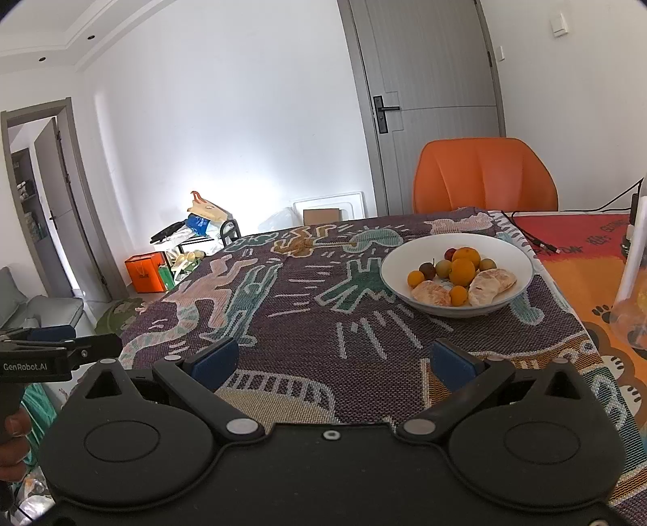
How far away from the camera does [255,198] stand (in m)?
2.023

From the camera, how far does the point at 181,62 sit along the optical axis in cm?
161.9

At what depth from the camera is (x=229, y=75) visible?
5.381 ft

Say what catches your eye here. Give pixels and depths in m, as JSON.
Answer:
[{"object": "white bowl", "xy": [522, 259], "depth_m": 0.348}, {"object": "grey door", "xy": [429, 81], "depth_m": 1.470}, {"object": "patterned tablecloth", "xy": [308, 323], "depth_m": 0.381}, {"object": "orange chair", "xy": [483, 174], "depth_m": 0.840}]

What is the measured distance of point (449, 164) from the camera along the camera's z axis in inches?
33.13

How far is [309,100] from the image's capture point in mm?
1658

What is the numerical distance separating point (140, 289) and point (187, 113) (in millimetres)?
1650

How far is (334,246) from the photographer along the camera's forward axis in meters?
0.591

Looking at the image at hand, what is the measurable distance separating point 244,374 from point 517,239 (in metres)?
0.474

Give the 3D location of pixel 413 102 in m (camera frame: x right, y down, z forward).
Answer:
(0.484, -0.978, 1.552)

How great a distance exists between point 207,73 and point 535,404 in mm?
2302

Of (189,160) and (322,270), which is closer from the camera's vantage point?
(322,270)

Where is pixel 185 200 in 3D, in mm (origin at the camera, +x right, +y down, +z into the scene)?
(-1141, -530, 2127)

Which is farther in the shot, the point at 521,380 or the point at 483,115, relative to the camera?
the point at 483,115

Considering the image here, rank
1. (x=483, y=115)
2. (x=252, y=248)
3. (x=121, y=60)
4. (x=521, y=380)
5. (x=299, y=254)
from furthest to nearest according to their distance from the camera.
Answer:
(x=121, y=60) > (x=483, y=115) > (x=252, y=248) > (x=299, y=254) > (x=521, y=380)

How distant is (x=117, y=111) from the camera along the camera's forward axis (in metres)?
1.846

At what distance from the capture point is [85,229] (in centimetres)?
214.3

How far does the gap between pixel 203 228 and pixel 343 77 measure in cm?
133.7
